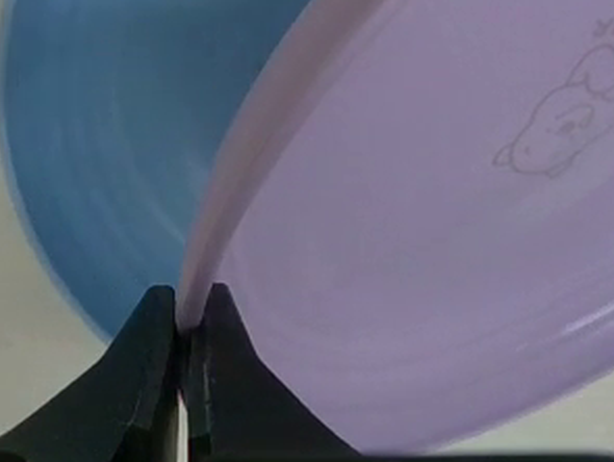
Is a lavender plate in the frame? (yes/no)
yes
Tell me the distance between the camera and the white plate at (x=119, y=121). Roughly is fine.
not in the image
How far from the camera would you say the point at (x=417, y=392) is? Roughly is fine.
211 millimeters
What distance separates the point at (x=359, y=5) from the camera? Roughly is fine.
96 millimeters
